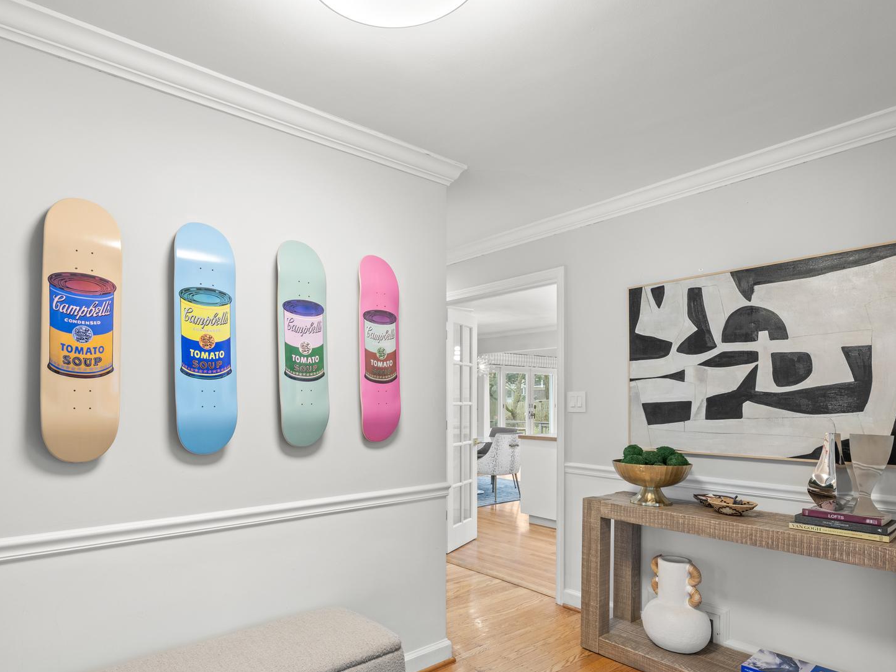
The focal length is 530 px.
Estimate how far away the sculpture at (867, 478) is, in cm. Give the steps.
Edge pixels: (883, 435), (879, 523)
True size ≈ 32.9 cm
Size in the image = √((883 − 879)² + (523 − 435)²) = 88 px
Distance from the camera = focal length × true size / size in the image = 530 × 32.9 / 88 = 198.1 cm
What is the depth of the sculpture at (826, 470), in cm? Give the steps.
Edge pixels: (832, 432), (820, 498)
True size ≈ 26.4 cm
Size in the image = √((832 − 820)² + (498 − 432)²) = 67 px
Distance from the camera = focal length × true size / size in the image = 530 × 26.4 / 67 = 208.8 cm
